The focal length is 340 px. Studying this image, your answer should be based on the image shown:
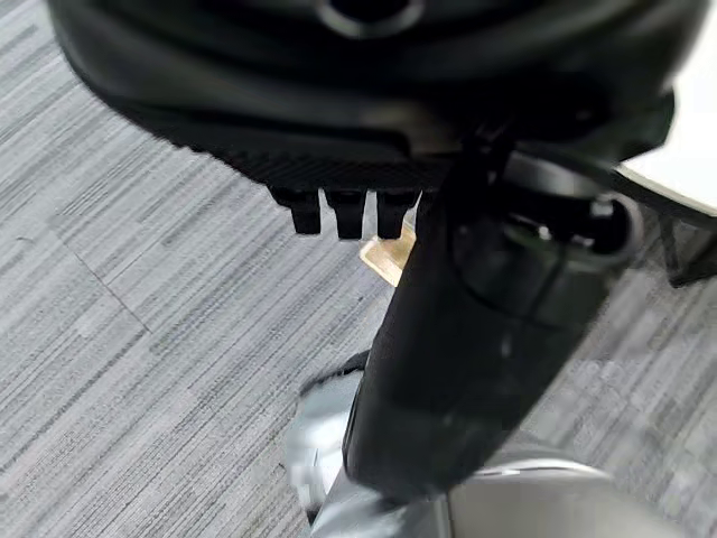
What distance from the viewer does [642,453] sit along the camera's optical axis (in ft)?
1.857

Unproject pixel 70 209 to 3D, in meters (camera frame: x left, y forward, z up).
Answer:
(0.591, 0.664, 0.135)

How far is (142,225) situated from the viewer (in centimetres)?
65.7

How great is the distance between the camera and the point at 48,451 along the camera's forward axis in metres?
0.565

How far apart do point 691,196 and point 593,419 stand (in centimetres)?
45.4

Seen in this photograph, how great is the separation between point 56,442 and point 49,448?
0.050ft

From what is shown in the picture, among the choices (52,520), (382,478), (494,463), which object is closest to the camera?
(382,478)

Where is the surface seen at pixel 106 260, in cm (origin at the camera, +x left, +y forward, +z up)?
(49.9, 64.0, 3.3)

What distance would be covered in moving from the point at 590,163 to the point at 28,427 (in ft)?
2.808

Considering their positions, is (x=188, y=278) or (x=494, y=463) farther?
(x=188, y=278)

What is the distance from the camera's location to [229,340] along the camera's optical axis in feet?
1.992

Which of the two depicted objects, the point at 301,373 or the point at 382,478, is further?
the point at 301,373

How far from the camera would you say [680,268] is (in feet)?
2.120

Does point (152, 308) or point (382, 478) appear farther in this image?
point (152, 308)

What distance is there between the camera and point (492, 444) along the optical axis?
0.082 meters

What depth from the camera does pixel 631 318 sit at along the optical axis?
622 millimetres

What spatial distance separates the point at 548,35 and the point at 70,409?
804 mm

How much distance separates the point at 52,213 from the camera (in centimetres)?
66.1

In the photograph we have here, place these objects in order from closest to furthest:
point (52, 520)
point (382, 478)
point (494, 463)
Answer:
point (382, 478), point (494, 463), point (52, 520)

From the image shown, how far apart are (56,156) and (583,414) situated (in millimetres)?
1118

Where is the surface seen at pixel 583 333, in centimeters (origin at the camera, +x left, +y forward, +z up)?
(-3.6, 5.8, -0.9)

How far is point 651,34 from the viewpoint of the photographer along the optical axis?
38 mm

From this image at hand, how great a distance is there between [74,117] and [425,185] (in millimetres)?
964
